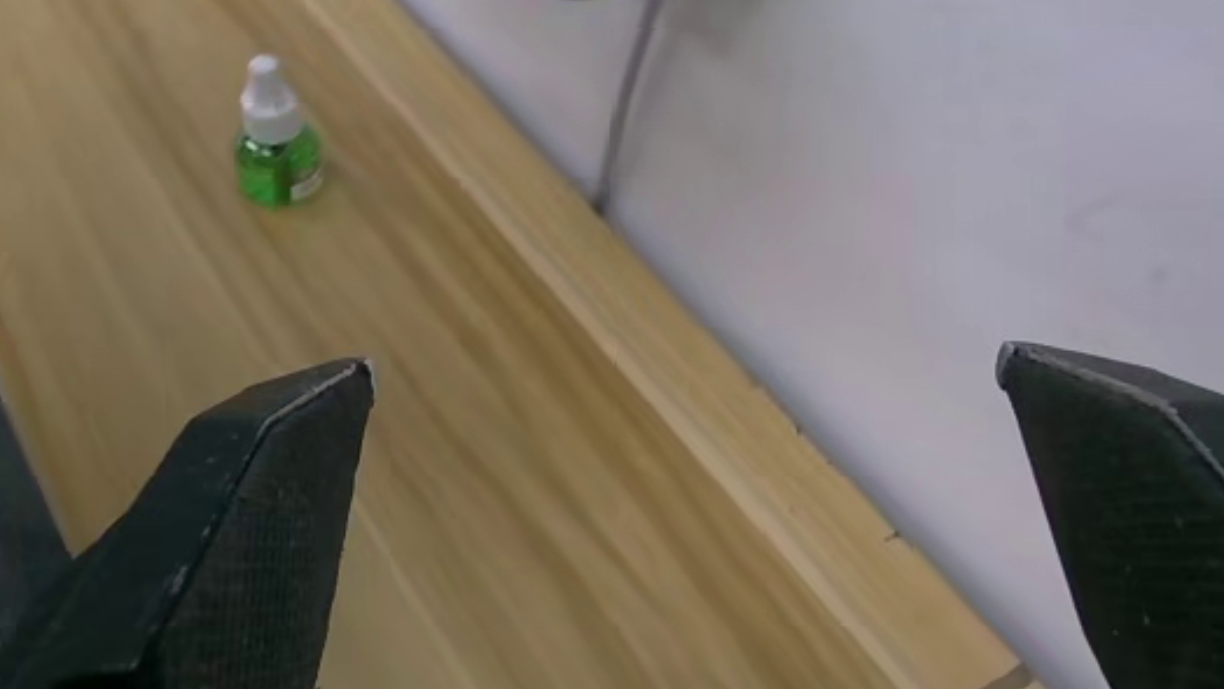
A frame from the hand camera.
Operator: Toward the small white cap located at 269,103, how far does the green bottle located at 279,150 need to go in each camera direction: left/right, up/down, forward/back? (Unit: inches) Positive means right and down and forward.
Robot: [0.0, -0.8, -0.4]
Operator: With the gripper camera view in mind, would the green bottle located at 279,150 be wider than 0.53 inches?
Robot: yes
